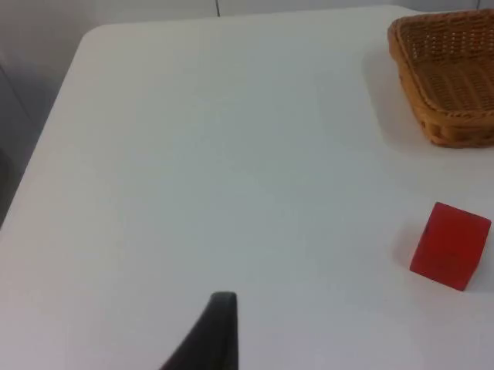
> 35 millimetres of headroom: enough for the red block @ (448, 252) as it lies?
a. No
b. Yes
a.
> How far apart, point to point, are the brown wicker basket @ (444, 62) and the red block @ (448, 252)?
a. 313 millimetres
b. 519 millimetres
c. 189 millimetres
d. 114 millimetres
a.
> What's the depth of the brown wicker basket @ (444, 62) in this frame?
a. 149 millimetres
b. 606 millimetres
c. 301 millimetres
b.
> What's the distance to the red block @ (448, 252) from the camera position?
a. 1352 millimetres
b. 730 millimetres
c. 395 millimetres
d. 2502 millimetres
c.
